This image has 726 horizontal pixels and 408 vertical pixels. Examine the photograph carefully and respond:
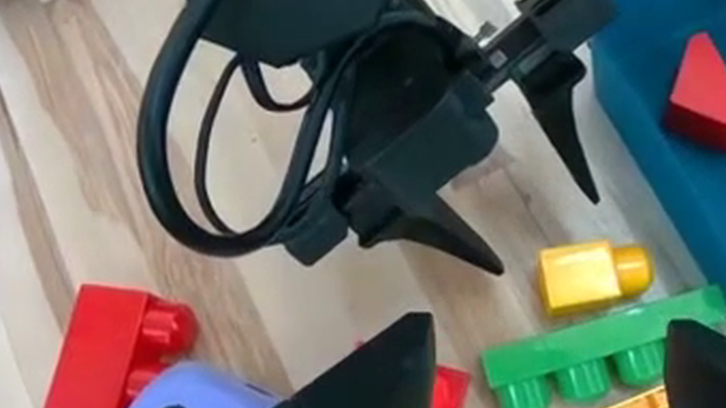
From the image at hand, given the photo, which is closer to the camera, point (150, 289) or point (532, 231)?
point (532, 231)

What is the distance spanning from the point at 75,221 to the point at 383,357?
399 mm

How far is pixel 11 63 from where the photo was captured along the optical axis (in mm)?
497

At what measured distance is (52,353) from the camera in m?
0.423

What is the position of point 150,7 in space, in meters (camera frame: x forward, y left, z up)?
(0.490, 0.136, 0.129)

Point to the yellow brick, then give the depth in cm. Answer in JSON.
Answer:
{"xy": [592, 274], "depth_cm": 34.3}

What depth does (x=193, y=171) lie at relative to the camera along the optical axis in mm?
443

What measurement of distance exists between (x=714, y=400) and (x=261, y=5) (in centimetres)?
16.7

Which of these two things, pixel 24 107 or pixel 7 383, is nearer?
pixel 7 383

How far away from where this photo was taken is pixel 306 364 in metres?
0.391

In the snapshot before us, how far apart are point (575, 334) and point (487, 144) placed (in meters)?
0.134

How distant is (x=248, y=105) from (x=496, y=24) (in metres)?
0.164

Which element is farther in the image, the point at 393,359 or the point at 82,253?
the point at 82,253

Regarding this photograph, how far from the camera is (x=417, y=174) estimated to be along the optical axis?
25.5cm

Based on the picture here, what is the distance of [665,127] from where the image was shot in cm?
38.8

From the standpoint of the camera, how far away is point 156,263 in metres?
0.429

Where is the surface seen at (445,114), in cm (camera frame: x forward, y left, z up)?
(24.0, -2.9, 3.1)

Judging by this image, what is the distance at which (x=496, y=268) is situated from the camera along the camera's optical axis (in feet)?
1.154
